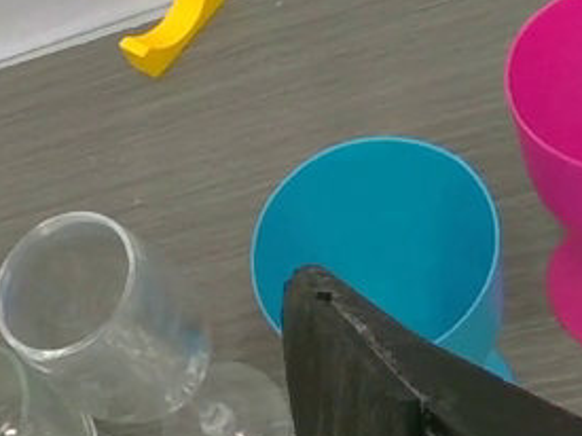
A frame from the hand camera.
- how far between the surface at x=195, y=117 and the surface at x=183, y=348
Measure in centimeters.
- 24.9 cm
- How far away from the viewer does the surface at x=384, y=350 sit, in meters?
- 0.107 m
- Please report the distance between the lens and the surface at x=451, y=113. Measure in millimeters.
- 530 mm
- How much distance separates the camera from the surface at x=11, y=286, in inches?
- 13.2 in
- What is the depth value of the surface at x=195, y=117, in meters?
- 0.580 m
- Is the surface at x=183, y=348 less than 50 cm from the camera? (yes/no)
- yes
